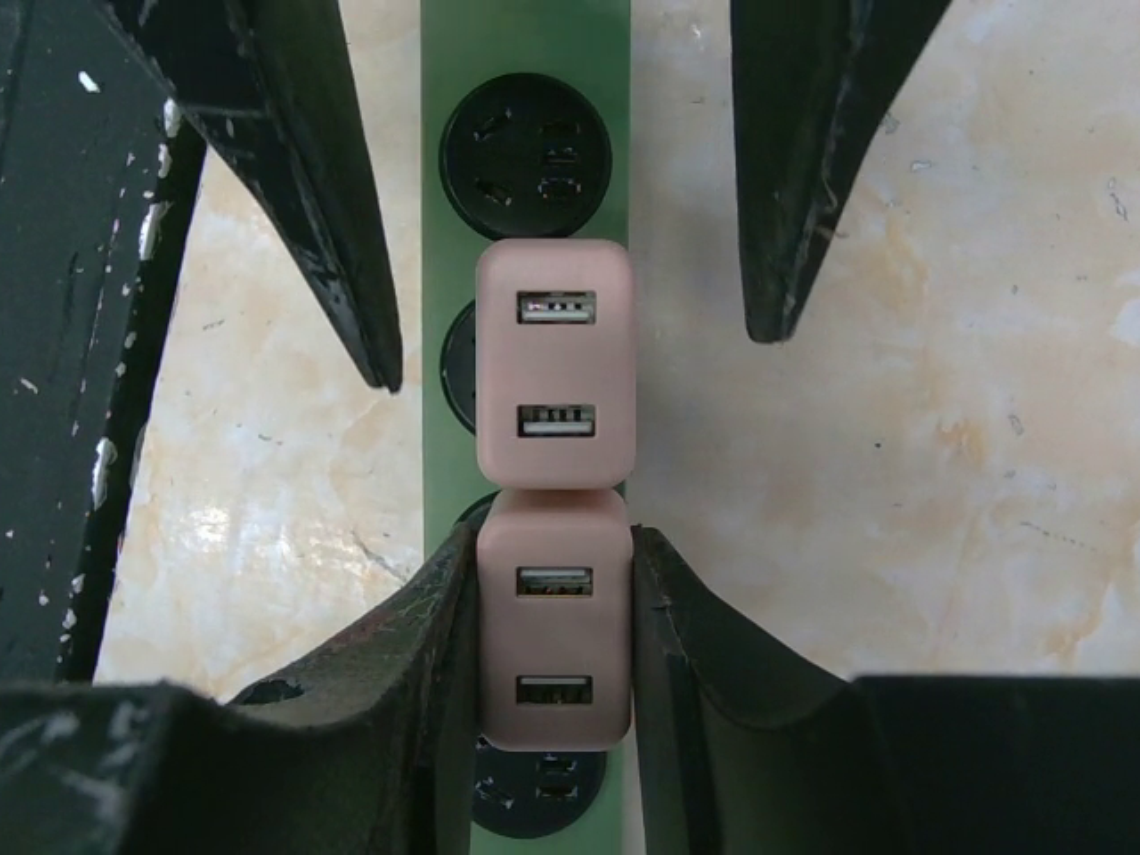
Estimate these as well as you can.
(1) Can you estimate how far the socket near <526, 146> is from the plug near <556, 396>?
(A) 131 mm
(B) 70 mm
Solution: B
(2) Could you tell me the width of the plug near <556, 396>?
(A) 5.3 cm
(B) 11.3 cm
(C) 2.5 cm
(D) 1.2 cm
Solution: C
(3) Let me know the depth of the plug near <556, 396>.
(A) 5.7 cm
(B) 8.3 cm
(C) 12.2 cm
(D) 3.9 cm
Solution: C
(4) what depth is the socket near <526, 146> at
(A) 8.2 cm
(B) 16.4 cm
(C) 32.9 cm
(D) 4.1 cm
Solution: B
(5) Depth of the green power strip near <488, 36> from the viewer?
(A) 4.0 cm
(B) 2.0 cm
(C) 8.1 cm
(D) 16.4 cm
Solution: D
